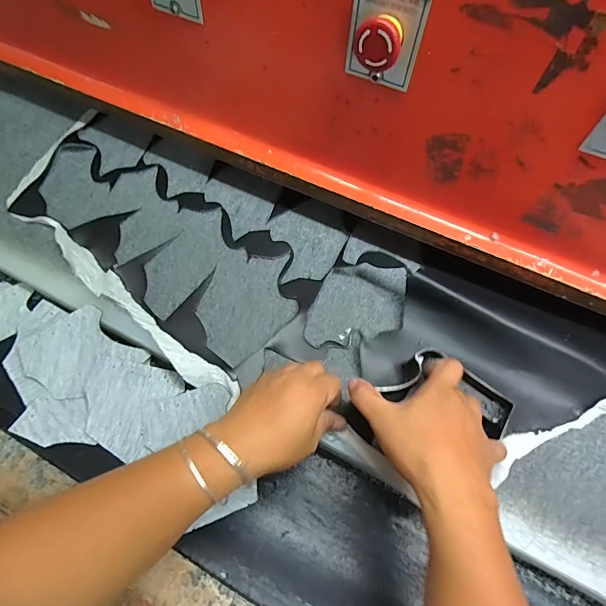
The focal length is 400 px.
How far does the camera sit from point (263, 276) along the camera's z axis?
484mm

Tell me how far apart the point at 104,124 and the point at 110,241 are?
0.211 metres

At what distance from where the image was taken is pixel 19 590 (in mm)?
245

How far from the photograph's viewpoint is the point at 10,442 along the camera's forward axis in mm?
396

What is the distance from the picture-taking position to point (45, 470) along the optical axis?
389 mm

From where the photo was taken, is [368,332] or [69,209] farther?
[69,209]

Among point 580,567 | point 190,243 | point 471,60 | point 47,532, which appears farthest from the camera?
point 190,243

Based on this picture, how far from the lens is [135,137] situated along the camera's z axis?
0.568 metres

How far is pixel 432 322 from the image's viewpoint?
1.438 feet

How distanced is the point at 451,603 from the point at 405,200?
1.235 ft

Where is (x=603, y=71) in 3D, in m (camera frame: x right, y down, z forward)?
(0.212, -0.163, 0.280)

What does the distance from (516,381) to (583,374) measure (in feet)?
0.219

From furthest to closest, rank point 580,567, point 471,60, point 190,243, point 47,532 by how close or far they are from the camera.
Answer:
point 190,243 → point 580,567 → point 471,60 → point 47,532

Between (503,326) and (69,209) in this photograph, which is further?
(69,209)

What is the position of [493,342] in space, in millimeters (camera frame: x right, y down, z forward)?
(207, 43, 431)

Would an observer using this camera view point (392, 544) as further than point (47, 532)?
Yes

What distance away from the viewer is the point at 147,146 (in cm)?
57.0

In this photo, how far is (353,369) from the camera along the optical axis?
43.3cm

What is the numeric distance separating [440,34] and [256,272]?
11.64 inches

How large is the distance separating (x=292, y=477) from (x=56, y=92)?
60.4 centimetres

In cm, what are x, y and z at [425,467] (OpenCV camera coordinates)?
(9.0, 12.1, 29.3)

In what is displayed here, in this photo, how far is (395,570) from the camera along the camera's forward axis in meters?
0.375

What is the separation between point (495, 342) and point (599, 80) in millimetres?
250
